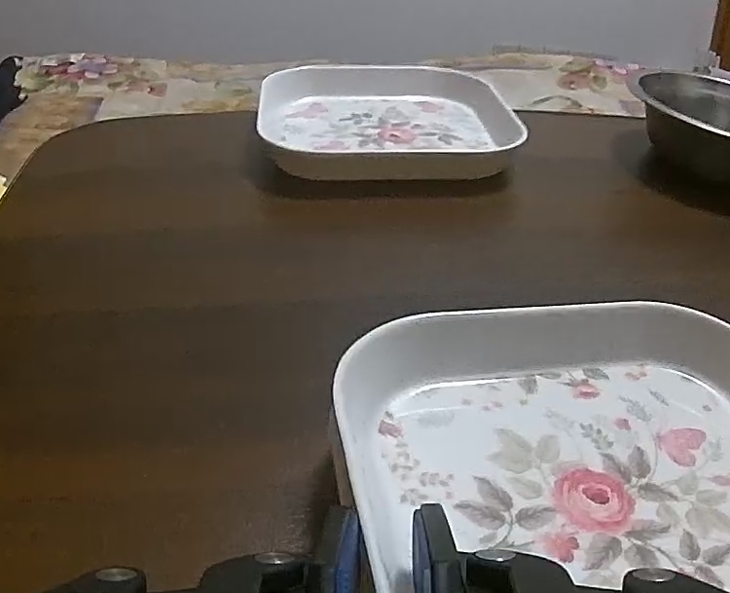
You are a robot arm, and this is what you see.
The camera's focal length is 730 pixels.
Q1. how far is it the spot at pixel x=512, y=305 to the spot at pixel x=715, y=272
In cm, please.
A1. 11.4 centimeters.

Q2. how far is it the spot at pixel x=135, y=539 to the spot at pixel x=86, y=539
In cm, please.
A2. 1.5 centimeters.

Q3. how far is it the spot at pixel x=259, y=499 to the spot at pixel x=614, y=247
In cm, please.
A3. 21.3 centimeters.

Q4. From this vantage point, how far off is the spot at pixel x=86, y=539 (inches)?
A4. 7.5 inches.

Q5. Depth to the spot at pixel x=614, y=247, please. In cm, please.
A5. 33.3 centimeters.

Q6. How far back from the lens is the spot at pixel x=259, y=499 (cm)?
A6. 20.6 centimeters.

